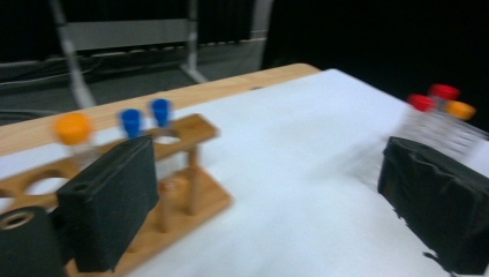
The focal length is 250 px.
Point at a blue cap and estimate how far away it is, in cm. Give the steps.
Location: (160, 105)
Endpoints: (160, 99), (160, 126)
Size in the image = 126 - 99 = 27 px
Real size ≈ 2.0 cm
Distance from the camera = focal length · real size / size in the image = 250 · 2.0 / 27 = 18.5 cm
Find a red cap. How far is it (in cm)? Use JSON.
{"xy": [441, 90], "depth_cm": 30.3}
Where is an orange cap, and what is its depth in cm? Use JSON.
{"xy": [72, 125], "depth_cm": 15.3}
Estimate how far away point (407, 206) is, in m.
0.08
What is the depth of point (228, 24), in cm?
235.4
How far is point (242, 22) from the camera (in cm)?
244.1
